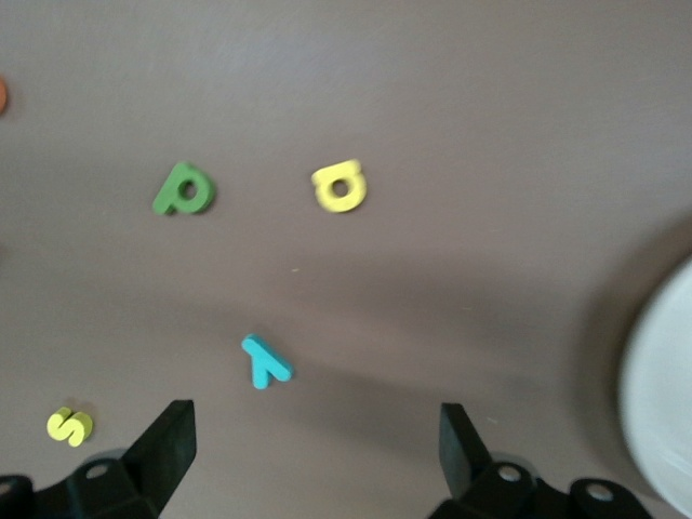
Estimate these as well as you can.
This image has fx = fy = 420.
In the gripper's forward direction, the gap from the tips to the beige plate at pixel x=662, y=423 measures 71 millimeters.
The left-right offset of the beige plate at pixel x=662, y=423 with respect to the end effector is 194 millimeters right.
